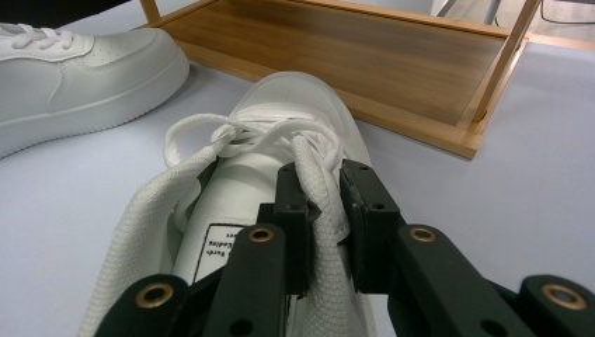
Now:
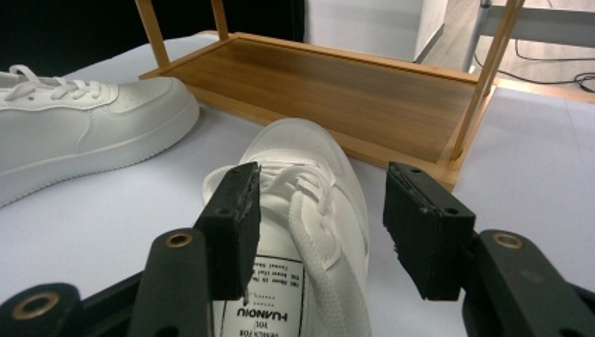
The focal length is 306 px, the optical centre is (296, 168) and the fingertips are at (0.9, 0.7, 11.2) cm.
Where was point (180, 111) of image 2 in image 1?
[166, 67]
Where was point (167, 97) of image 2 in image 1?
[151, 50]
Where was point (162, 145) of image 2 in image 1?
[147, 105]
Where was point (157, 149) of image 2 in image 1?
[142, 109]
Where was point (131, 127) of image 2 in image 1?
[110, 83]
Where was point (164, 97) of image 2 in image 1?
[147, 50]
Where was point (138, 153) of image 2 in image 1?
[120, 114]
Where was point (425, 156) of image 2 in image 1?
[443, 118]
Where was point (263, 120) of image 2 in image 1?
[260, 77]
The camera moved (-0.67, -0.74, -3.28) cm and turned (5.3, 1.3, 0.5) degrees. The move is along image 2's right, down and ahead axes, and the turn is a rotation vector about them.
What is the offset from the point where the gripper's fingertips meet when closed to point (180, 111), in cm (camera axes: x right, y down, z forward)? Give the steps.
In image 1: (166, 67)
Lens distortion: small
Corrected for the turn = (166, 67) rotated by (-5.3, -1.3, -0.5) degrees = (160, 98)
Shift in x = 160 - 180 = -20 px
Pixels from centre = 160 - 296 = -136 px
Depth = (focal length * move right - pixels from centre * move ahead) / shift = (306 * (-0.67) - (-136) * (-3.28)) / (-20) = (-205.02 - 446.08) / (-20) = -651.1 / (-20) = 32.6 cm
Right of the camera = (x - centre x) * depth / focal length = (180 - 296) * 32.6 / 306 = -12.4 cm
Down from the camera = (y - centre y) * depth / focal length = (111 - 168) * 32.6 / 306 = -6.1 cm
Offset = (right, down, depth) - fingertips = (-12.4, -6.1, 32.6) - (0.9, 0.7, 11.2) = (-13.3, -6.8, 21.4) cm
If I closed now, would that point be between the fingertips? no
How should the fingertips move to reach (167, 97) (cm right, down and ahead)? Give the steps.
In image 1: (151, 50)
Lens distortion: small
Corrected for the turn = (151, 50) rotated by (-5.3, -1.3, -0.5) degrees = (146, 82)
Shift in x = 146 - 167 = -21 px
Pixels from centre = 146 - 296 = -150 px
Depth = (focal length * move right - pixels from centre * move ahead) / shift = (306 * (-0.67) - (-150) * (-3.28)) / (-21) = (-205.02 - 492) / (-21) = -697.02 / (-21) = 33.2 cm
Right of the camera = (x - centre x) * depth / focal length = (167 - 296) * 33.2 / 306 = -14.0 cm
Down from the camera = (y - centre y) * depth / focal length = (97 - 168) * 33.2 / 306 = -7.7 cm
Offset = (right, down, depth) - fingertips = (-14.0, -7.7, 33.2) - (0.9, 0.7, 11.2) = (-14.9, -8.4, 22.0) cm
If I closed now, would that point be between the fingertips? no
